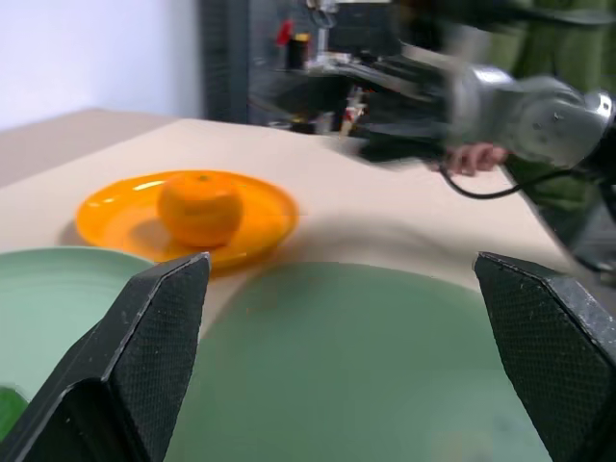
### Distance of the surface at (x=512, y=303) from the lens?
approximately 8.3 centimeters

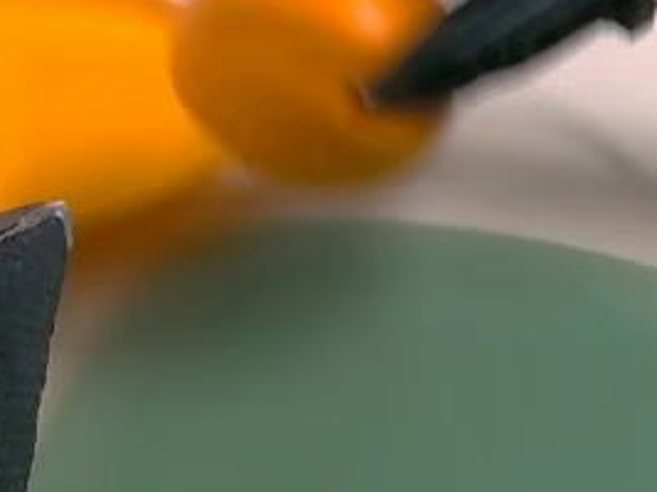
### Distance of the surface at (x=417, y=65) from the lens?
approximately 20.3 centimeters

